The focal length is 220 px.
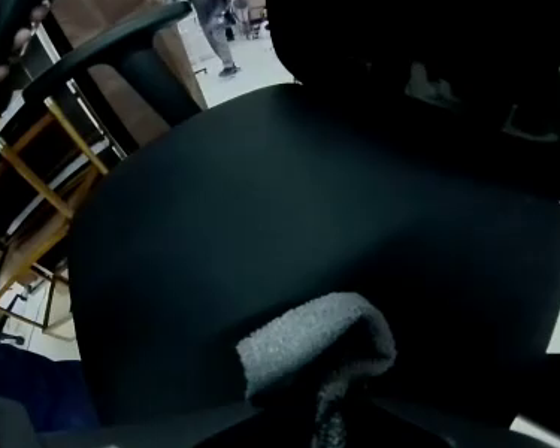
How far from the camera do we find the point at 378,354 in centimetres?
9.0

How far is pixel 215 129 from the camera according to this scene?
1.050ft

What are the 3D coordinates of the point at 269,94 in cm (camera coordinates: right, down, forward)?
(-2.3, -21.1, 36.6)

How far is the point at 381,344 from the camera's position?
0.090 meters

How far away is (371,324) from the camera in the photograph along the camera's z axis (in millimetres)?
93

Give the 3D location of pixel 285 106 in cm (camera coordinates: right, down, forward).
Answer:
(0.4, -17.0, 32.6)

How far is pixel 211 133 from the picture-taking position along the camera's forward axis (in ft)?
1.029

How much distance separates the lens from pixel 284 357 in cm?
8.6

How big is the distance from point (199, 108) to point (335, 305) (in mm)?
429

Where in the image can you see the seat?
[345,208]

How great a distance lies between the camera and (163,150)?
321 millimetres

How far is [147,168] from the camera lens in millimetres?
300

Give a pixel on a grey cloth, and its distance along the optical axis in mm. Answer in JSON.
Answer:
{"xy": [308, 342], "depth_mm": 89}
